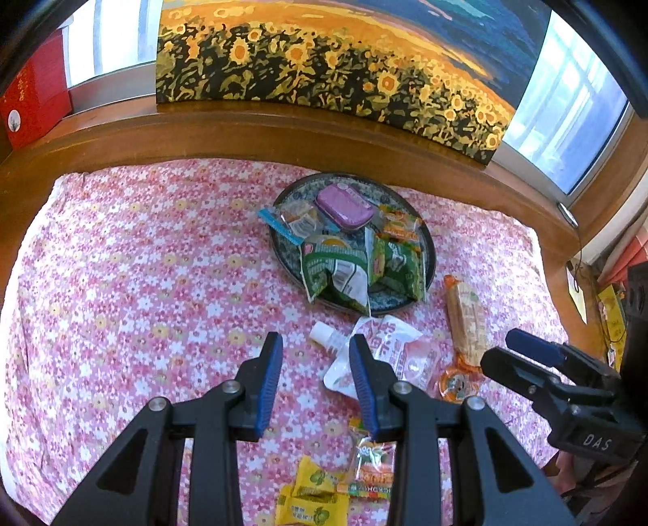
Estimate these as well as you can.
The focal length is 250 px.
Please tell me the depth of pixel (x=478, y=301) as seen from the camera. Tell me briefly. Pixel (x=478, y=301) sits 221 millimeters from the camera.
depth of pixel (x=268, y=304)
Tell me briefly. Relative to the camera, pixel (x=268, y=304) sits at a depth of 194 millimeters.
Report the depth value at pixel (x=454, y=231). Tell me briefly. Pixel (x=454, y=231) appears at a camera distance of 299 millimeters.
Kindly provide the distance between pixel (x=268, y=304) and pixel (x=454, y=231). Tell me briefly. The 3D distance between pixel (x=268, y=304) and pixel (x=454, y=231) comes to 267 millimeters.
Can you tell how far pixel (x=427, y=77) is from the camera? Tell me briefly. Pixel (x=427, y=77) sits 207 millimeters from the camera.
